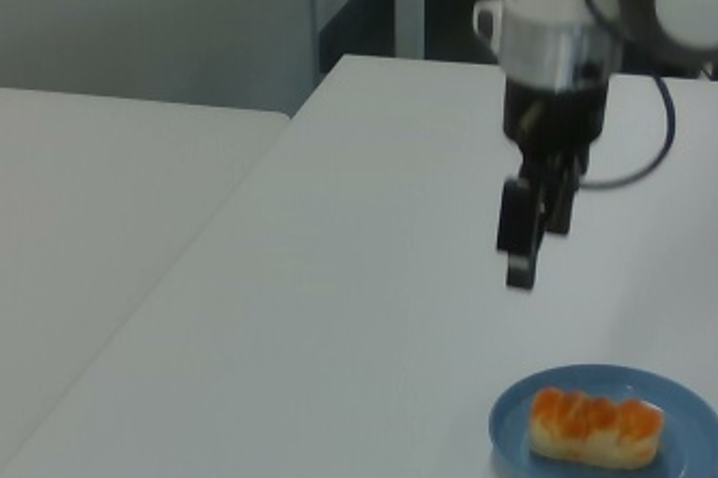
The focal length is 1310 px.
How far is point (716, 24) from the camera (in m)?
0.792
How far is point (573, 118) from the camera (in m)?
0.949
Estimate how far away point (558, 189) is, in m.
0.989
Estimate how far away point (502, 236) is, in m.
0.981
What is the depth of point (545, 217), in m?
0.991
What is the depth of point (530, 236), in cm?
97.0
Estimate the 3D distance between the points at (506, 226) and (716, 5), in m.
0.239
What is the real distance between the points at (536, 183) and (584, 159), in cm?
13.2
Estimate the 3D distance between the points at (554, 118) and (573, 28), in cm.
7.0
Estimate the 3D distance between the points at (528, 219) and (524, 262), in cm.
4.8
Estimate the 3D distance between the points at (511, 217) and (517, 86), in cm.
9.4
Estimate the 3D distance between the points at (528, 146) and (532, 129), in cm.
1.4
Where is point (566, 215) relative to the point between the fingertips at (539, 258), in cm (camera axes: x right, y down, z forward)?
2.6, -3.7, 1.5
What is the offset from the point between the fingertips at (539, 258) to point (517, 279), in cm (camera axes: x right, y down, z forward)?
-2.6, 2.2, -4.4
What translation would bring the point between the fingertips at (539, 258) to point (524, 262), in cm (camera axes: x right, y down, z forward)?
-2.4, 1.0, -5.8
